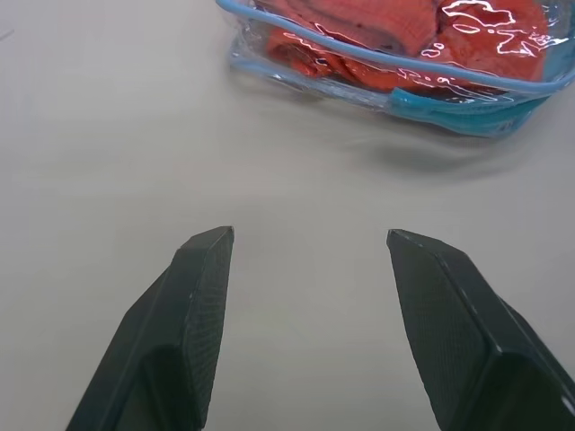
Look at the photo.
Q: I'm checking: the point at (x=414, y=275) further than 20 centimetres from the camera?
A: Nope.
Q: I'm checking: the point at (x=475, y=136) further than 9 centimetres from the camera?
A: Yep.
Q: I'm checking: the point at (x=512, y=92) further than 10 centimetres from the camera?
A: Yep.
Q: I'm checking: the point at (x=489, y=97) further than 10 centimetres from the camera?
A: Yep.
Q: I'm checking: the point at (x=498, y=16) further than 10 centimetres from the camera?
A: Yep.
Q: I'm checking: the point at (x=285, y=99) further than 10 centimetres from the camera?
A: Yep.
